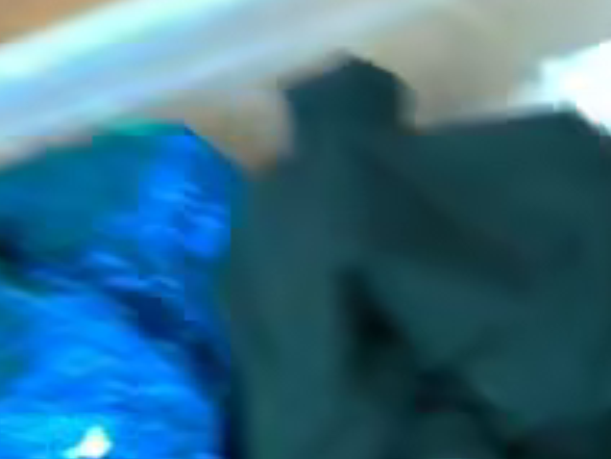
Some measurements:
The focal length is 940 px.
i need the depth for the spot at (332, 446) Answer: ~9.1in.
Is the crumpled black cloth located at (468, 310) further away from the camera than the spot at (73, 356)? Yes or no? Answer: No.
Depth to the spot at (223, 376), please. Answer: ~11.3in.
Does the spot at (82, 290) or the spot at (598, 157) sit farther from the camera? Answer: The spot at (82, 290).
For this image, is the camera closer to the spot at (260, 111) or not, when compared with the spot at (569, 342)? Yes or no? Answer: No.
